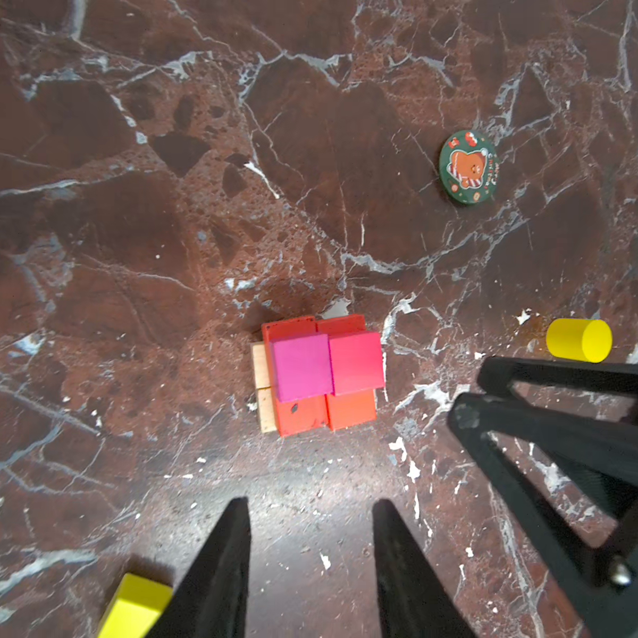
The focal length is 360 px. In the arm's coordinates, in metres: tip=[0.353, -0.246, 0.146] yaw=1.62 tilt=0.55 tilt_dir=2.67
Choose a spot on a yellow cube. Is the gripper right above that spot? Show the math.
Yellow cube: pixel (134, 606)
Spot straight below the gripper: (249, 406)
Gap right in the picture ≈ -0.063 m
Gap up in the picture ≈ -0.093 m
Picture right, in the arm's axes = (cos(yaw), sin(yaw)) = (cos(1.62), sin(1.62)) = (-0.049, 0.999)
Picture up, in the arm's axes = (-sin(yaw), cos(yaw)) = (-0.999, -0.049)
Move = gap right × picture right + gap up × picture up = -0.063 × (-0.049, 0.999) + (-0.093) × (-0.999, -0.049) = (0.096, -0.058) m
New position = tip + move = (0.353, -0.246) + (0.096, -0.058) = (0.449, -0.304) m
Length of the move = √(0.096² + (-0.058)²) = 0.112 m
Lined up (within 0.02 m)? 0.112 ≥ 0.02, so no
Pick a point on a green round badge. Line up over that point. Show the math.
Green round badge: pixel (468, 167)
Spot straight below the gripper: (249, 406)
Gap right in the picture ≈ 0.153 m
Gap up in the picture ≈ 0.153 m
Picture right, in the arm's axes = (cos(yaw), sin(yaw)) = (cos(1.62), sin(1.62)) = (-0.049, 0.999)
Picture up, in the arm's axes = (-sin(yaw), cos(yaw)) = (-0.999, -0.049)
Move = gap right × picture right + gap up × picture up = 0.153 × (-0.049, 0.999) + 0.153 × (-0.999, -0.049) = (-0.160, 0.145) m
New position = tip + move = (0.353, -0.246) + (-0.160, 0.145) = (0.193, -0.101) m
Length of the move = √((-0.160)² + 0.145²) = 0.216 m
Lined up before the move (within 0.02 m)? 0.216 ≥ 0.02, so no
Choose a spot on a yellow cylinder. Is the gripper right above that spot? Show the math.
Yellow cylinder: pixel (578, 340)
Spot straight below the gripper: (249, 406)
Gap right in the picture ≈ 0.238 m
Gap up in the picture ≈ 0.036 m
Picture right, in the arm's axes = (cos(yaw), sin(yaw)) = (cos(1.62), sin(1.62)) = (-0.049, 0.999)
Picture up, in the arm's axes = (-sin(yaw), cos(yaw)) = (-0.999, -0.049)
Move = gap right × picture right + gap up × picture up = 0.238 × (-0.049, 0.999) + 0.036 × (-0.999, -0.049) = (-0.048, 0.236) m
New position = tip + move = (0.353, -0.246) + (-0.048, 0.236) = (0.305, -0.010) m
Length of the move = √((-0.048)² + 0.236²) = 0.241 m
Lined up (within 0.02 m)? 0.241 ≥ 0.02, so no
